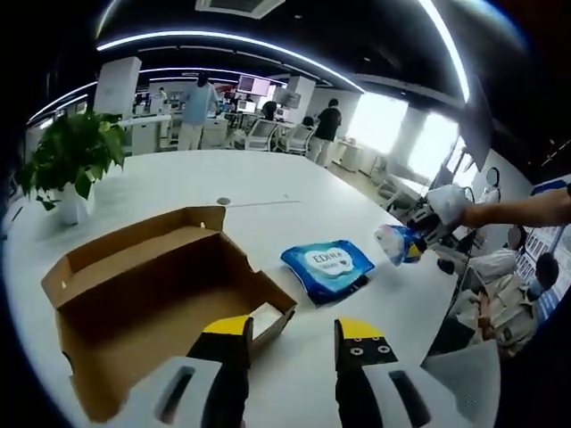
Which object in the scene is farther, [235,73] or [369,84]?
[235,73]

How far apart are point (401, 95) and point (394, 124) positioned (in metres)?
0.797

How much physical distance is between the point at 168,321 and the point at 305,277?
0.233 meters

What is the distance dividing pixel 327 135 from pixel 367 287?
9.611 feet

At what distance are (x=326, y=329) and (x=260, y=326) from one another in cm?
13.7

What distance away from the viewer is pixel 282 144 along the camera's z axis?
110.69 inches

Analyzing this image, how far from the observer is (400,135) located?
3.389m

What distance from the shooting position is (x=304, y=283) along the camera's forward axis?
1.003 feet

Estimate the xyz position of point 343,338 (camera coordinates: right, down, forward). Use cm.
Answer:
(2.6, 5.5, 8.2)

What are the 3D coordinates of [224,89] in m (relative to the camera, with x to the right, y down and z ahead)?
(-2.016, -4.131, 4.074)

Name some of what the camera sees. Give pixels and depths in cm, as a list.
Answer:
- open box (161, 294): 21.3 cm

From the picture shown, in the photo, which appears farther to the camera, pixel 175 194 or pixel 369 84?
pixel 369 84

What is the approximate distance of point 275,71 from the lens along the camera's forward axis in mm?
4122

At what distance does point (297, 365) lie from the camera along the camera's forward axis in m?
0.216

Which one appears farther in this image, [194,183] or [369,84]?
[369,84]

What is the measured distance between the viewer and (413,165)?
3.315 m

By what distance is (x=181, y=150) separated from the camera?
207.2cm

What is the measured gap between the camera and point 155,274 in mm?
193
